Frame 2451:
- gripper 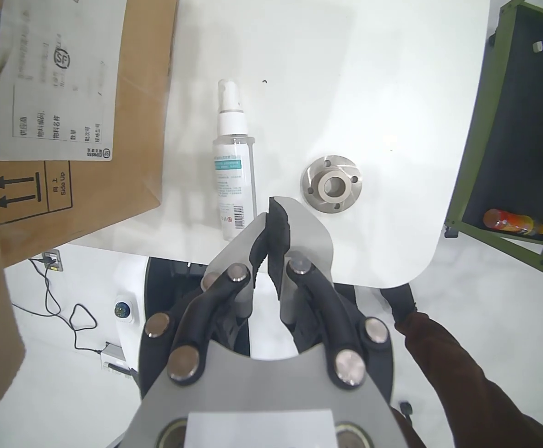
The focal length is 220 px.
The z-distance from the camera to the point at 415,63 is 177 millimetres.
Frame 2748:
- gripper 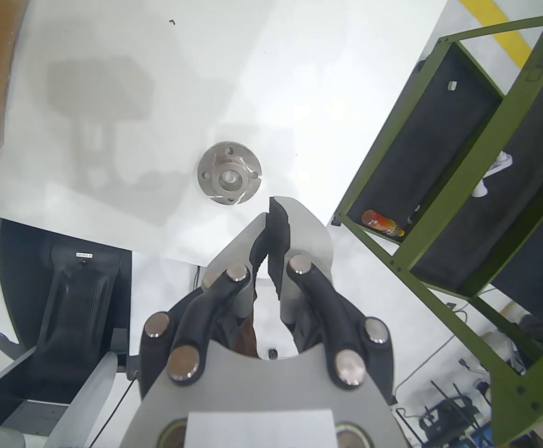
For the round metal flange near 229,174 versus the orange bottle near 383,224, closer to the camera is the round metal flange.
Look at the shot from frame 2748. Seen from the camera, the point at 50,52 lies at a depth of 137 millimetres.
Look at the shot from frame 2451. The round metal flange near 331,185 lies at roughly 202 millimetres from the camera.
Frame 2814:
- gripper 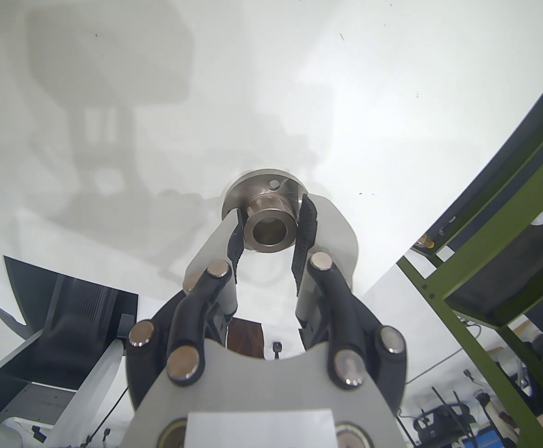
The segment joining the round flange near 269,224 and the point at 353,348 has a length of 74 millimetres.
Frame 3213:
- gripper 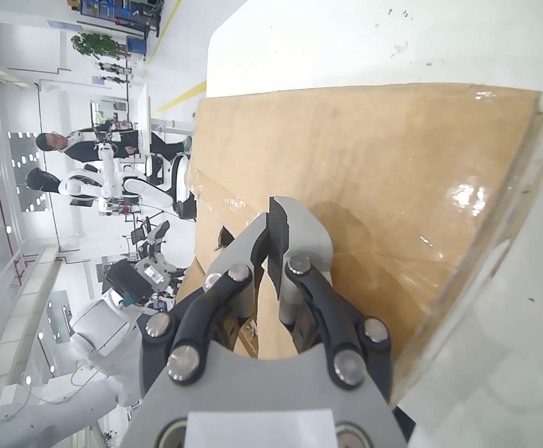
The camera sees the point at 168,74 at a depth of 3414 millimetres.
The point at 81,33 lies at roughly 3968 millimetres from the camera.
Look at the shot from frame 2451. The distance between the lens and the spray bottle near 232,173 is 189 millimetres.
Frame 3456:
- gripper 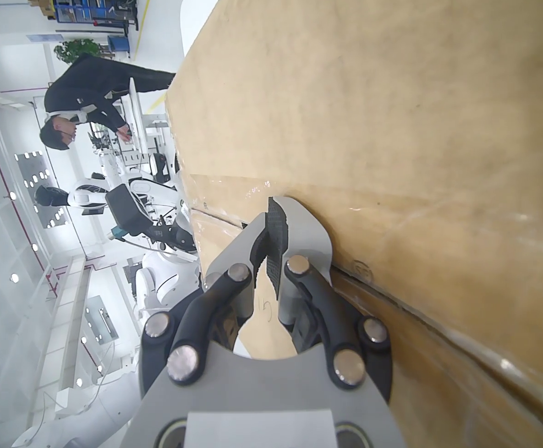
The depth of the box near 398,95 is 64 millimetres.
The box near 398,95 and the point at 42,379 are 6851 millimetres apart.
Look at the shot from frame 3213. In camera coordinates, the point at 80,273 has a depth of 5629 millimetres.
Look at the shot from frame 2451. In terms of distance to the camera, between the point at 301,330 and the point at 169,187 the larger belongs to the point at 169,187.
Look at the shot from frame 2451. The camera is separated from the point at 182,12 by 186 millimetres.
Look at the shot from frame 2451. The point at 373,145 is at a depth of 202 millimetres.
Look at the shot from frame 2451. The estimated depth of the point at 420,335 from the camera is 684 millimetres.
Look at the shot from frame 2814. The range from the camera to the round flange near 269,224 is 123 millimetres.
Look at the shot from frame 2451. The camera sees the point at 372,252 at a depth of 233 millimetres.
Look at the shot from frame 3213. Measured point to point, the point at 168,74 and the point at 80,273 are 5460 millimetres apart.
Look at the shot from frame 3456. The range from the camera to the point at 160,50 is 2917 millimetres.
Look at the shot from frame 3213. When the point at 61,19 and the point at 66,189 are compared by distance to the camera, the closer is the point at 66,189.
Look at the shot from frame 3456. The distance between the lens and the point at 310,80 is 89 millimetres.
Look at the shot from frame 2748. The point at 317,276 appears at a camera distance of 81 millimetres.
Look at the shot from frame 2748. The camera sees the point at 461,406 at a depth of 2282 millimetres.
